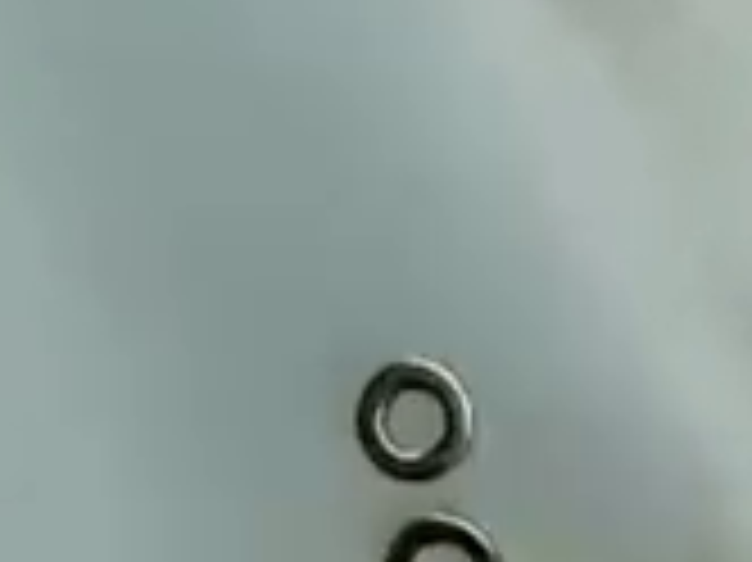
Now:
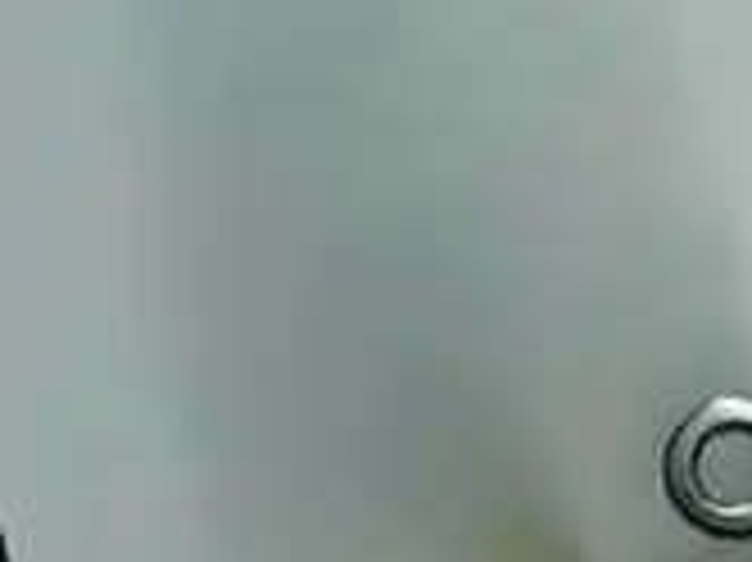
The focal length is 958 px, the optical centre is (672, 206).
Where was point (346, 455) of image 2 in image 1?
[125, 479]
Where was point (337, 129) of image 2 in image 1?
[74, 220]
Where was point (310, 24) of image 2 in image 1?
[43, 142]
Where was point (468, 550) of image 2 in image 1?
[227, 535]
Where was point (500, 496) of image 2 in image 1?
[240, 485]
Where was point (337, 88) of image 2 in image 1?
[69, 188]
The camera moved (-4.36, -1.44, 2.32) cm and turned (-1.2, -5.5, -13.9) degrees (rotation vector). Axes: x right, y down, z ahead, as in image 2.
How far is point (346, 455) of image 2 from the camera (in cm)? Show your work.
Same point in image 1: (125, 479)
Lens distortion: too large to triangulate
Estimated depth ≈ 13.3 cm
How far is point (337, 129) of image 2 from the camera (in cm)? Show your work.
Same point in image 1: (74, 220)
Lens distortion: too large to triangulate
Estimated depth ≈ 14.7 cm
